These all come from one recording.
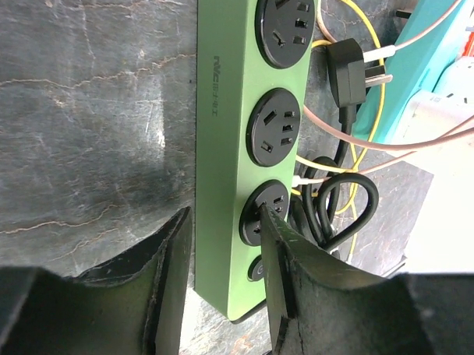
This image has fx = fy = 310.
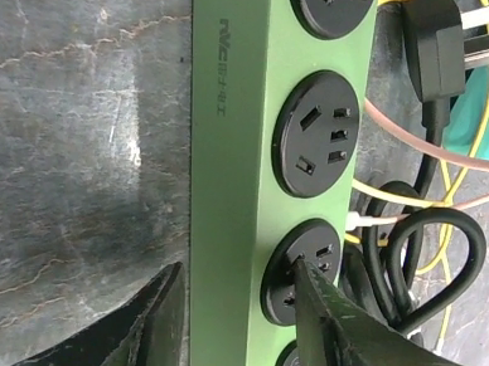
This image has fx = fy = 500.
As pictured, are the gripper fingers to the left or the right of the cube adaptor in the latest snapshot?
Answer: left
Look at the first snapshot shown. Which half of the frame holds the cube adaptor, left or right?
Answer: right
